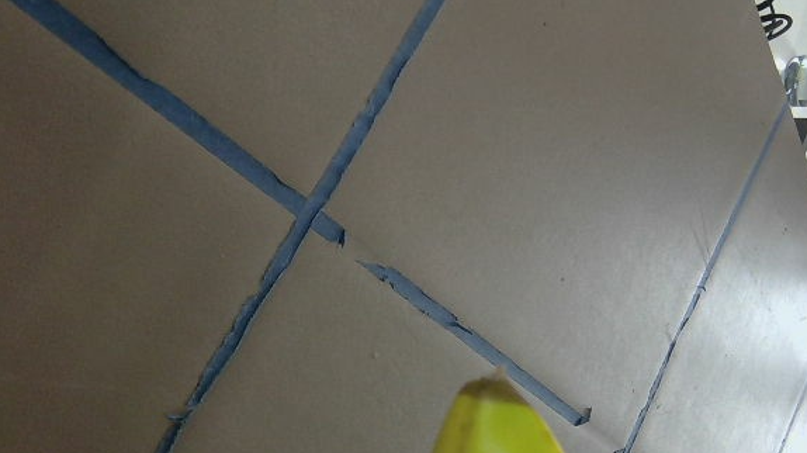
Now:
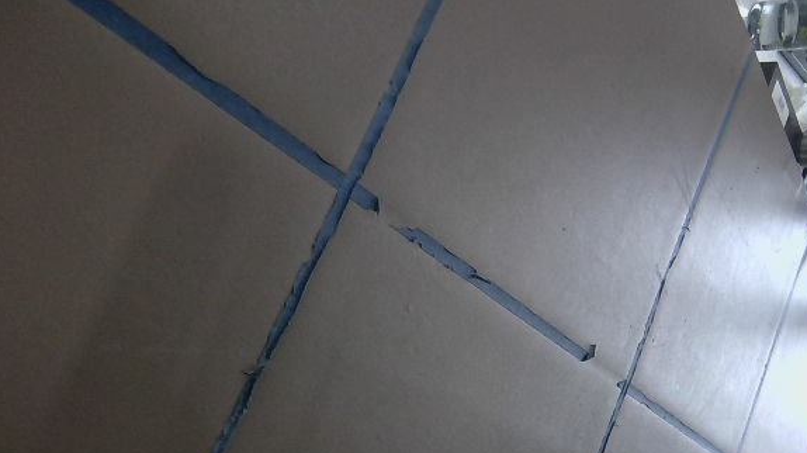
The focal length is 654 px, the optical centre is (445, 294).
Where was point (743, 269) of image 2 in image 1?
[763, 336]
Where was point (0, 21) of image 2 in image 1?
out of view
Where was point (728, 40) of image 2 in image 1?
[760, 90]
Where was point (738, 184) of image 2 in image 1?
[763, 245]
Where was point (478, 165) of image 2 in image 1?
[467, 202]
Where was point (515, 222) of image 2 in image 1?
[506, 269]
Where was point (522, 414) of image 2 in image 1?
out of view
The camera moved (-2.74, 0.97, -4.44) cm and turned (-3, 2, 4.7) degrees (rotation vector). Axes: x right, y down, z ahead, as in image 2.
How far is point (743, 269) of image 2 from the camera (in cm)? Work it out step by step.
Same point in image 1: (763, 336)
Lens distortion: small
Without the rotation = (763, 336) rotated by (3, -2, -4.7) degrees = (736, 277)
Shift in y = 277 - 269 = 8 px, too small to triangulate
Depth by eye ≈ 80.7 cm
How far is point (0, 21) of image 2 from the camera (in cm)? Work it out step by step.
Same point in image 1: out of view, so can't triangulate
Depth by eye ≈ 23.3 cm
